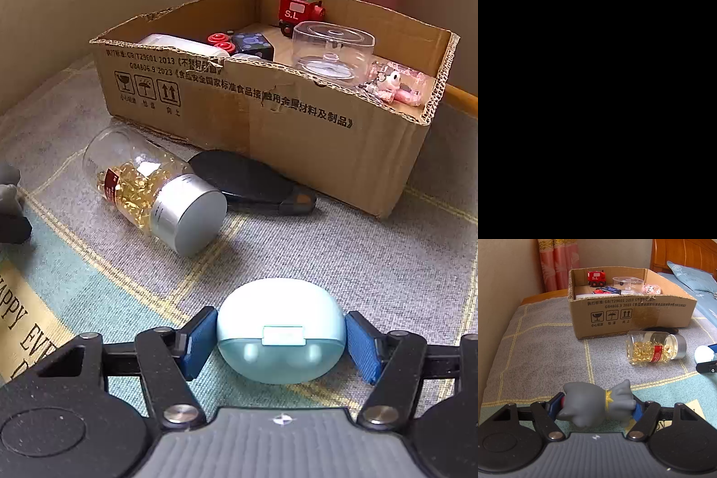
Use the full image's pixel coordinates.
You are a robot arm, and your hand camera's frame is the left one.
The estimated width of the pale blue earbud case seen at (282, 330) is 49 mm.
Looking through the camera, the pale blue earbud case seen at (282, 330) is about 120 mm away.
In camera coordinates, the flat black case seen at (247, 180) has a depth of 205 mm.
